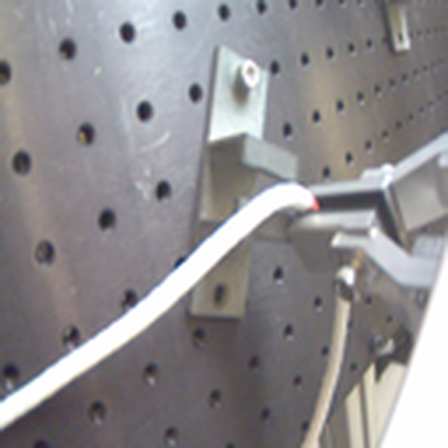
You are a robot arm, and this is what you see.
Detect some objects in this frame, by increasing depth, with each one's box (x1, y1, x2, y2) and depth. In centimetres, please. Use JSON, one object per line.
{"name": "metal mounting bracket", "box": [189, 49, 298, 318], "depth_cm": 13.4}
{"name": "metal screw", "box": [238, 60, 259, 91], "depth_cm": 15.7}
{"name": "metal mounting bracket", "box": [385, 0, 410, 52], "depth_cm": 24.9}

